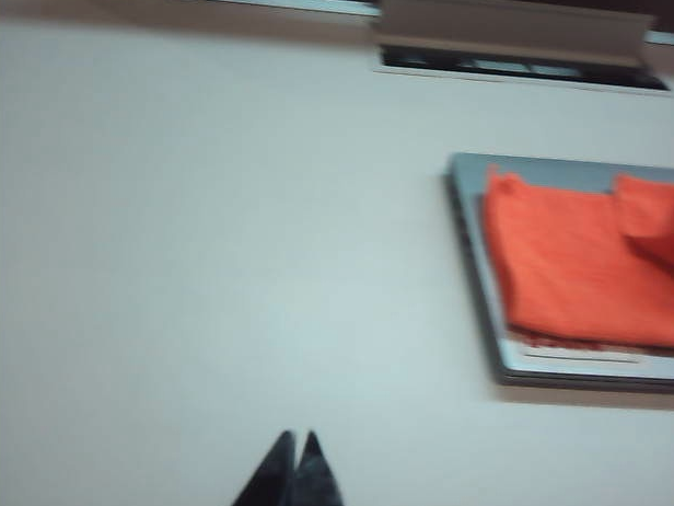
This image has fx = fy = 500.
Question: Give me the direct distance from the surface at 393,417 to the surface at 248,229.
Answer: About 192 mm, straight-line.

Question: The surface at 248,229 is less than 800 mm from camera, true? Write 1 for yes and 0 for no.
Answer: 1

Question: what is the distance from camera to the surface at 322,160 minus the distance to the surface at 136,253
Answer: Depth difference is 99 mm.

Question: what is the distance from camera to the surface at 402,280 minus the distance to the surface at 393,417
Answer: Roughly 78 mm.

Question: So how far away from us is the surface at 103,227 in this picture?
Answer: Maybe 399 mm.

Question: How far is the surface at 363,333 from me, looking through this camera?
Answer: Close to 345 mm.

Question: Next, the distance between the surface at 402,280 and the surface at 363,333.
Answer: 59 mm or so.

